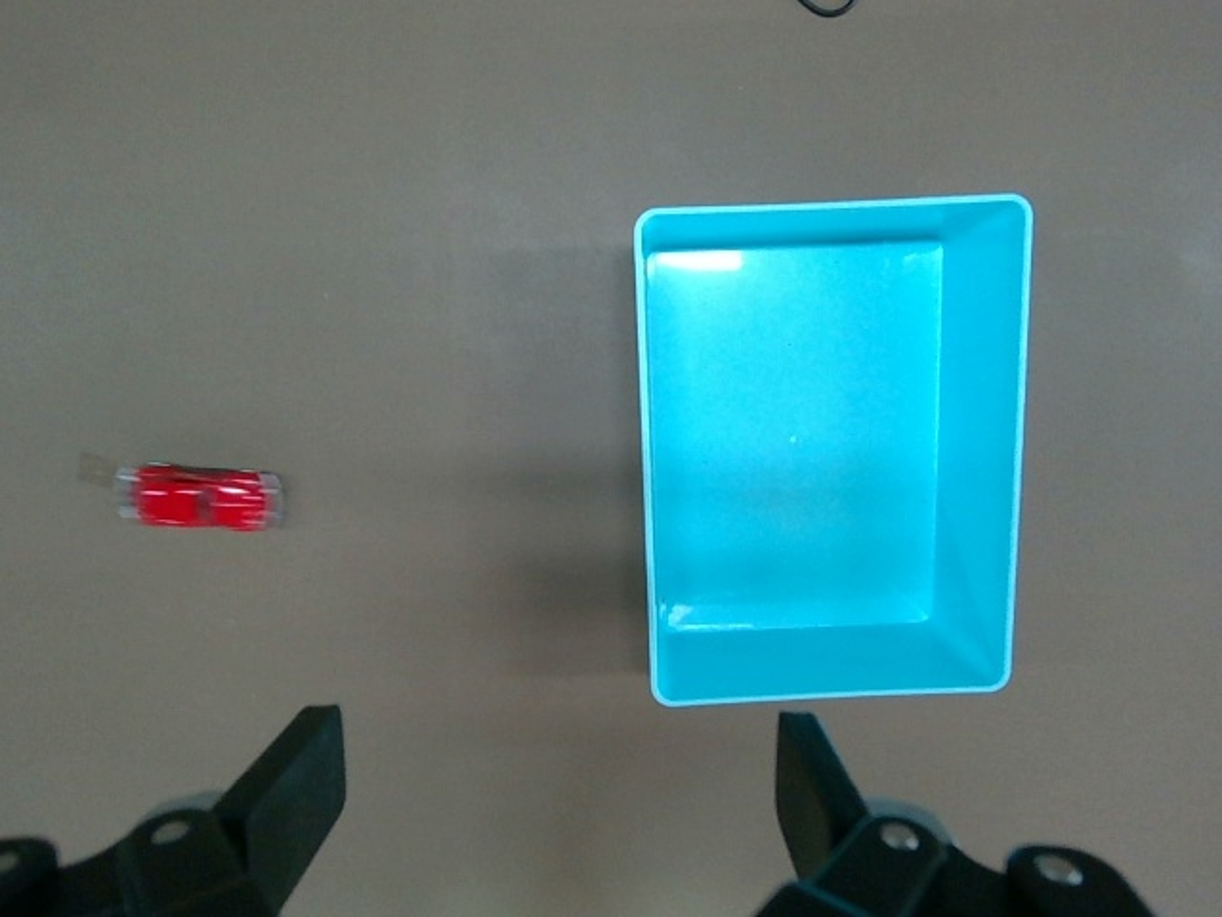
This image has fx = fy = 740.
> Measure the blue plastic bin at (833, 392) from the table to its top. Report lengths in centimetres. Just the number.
9.4
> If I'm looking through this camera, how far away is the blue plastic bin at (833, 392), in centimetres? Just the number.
55.5
